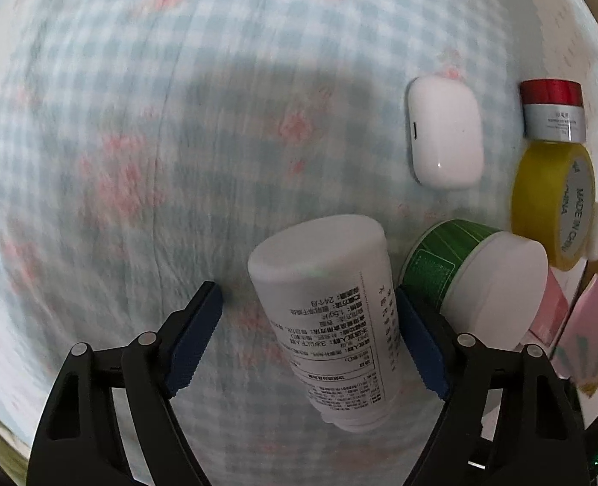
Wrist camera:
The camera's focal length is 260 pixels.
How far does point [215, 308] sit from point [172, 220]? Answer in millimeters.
45mm or so.
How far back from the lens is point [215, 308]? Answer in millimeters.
I'd say 113mm.
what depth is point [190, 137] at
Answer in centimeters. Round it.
About 10cm.
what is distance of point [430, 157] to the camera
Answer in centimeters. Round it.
12cm from the camera.
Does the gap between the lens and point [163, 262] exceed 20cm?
nope
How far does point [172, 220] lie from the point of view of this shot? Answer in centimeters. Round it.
Point [172, 220] sits about 11cm away.
